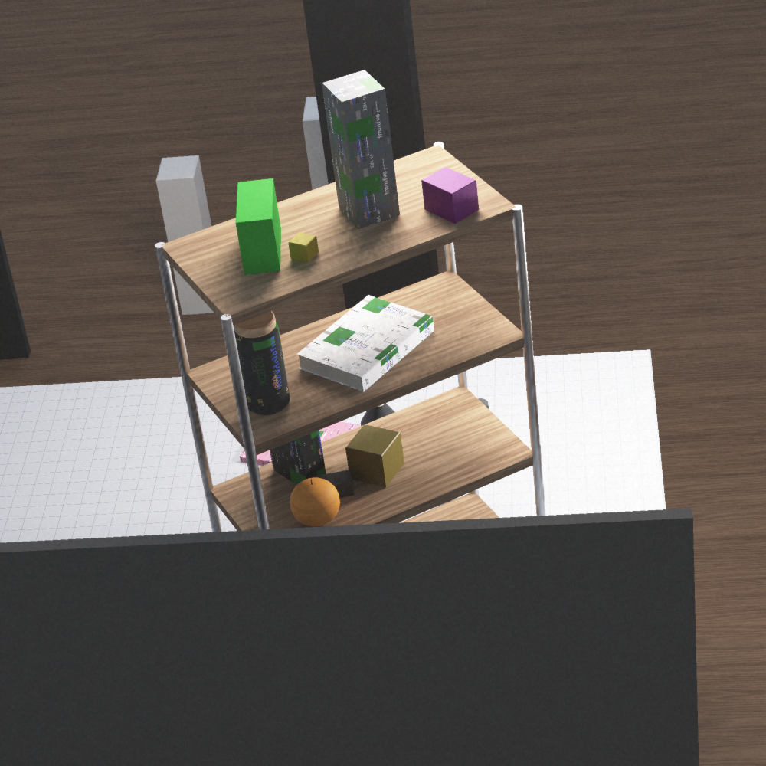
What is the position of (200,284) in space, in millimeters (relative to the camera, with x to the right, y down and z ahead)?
(-255, -138, 2894)

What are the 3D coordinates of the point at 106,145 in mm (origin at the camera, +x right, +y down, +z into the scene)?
(-896, -767, 6698)

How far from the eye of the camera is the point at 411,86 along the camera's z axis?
5.110 metres

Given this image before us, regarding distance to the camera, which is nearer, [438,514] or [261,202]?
[261,202]

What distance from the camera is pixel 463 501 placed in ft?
11.545

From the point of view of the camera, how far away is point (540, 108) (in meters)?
6.594

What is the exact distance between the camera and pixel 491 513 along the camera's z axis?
11.432ft

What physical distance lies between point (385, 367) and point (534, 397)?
25.2cm

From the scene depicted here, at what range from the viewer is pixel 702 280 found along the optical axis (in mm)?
5702

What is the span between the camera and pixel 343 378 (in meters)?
3.047

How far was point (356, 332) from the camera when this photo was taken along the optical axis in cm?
311.1

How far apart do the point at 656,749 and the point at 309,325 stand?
828mm

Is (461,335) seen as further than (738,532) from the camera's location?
No

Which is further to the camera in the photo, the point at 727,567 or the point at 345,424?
the point at 727,567

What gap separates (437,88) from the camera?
6.776 meters

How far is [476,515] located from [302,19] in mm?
4125

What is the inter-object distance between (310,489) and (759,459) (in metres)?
2.188
